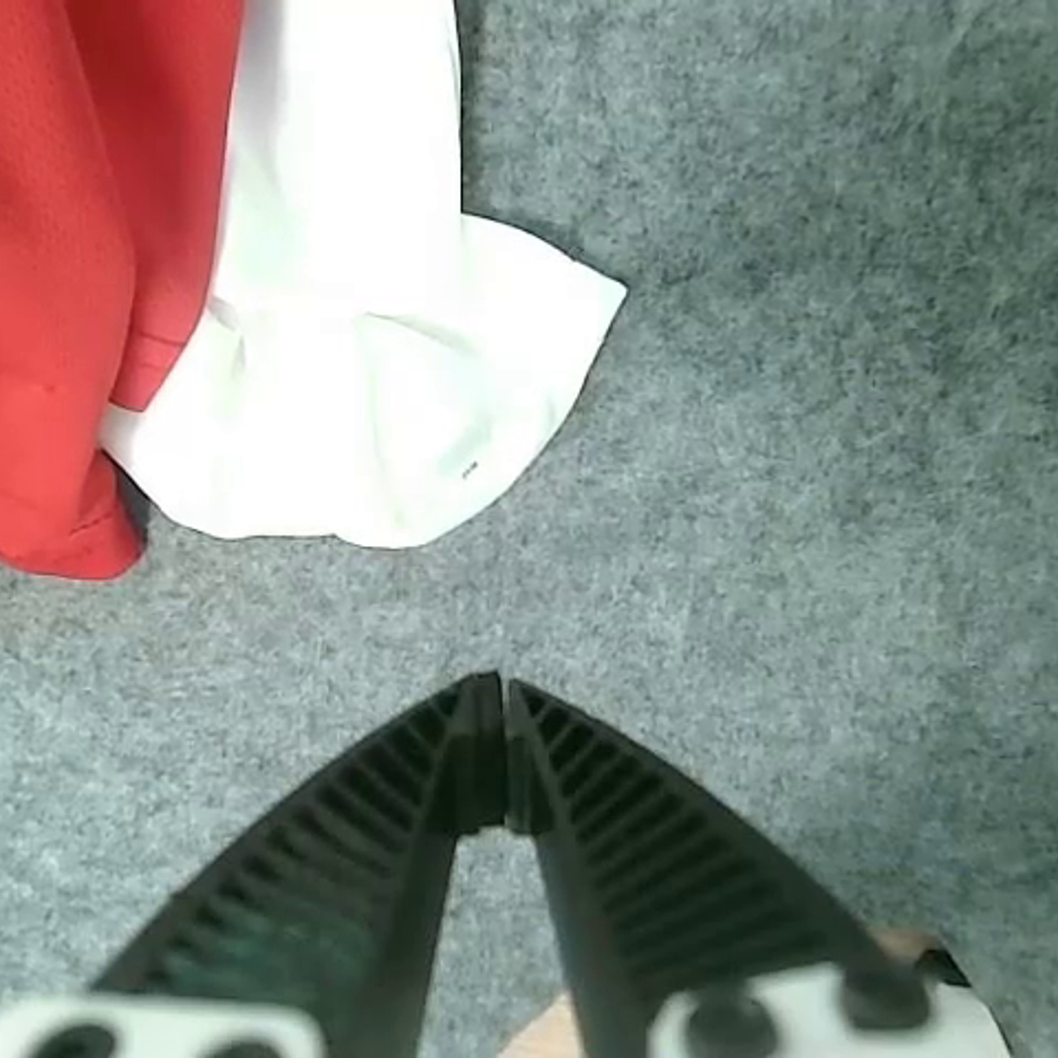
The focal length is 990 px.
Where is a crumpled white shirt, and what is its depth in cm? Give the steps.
Pixel: (358, 353)
Edges: (301, 536), (460, 85)
Span in the image = √((460 - 301)² + (536 - 85)²) = 478 px
Real span ≈ 9.6 cm
Depth = focal length · real span / span in the image = 990 · 9.6 / 478 = 19.9 cm
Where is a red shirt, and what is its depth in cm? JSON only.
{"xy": [16, 243], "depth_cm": 15.2}
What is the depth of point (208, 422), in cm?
19.7
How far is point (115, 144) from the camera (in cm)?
16.3
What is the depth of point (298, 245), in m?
0.196
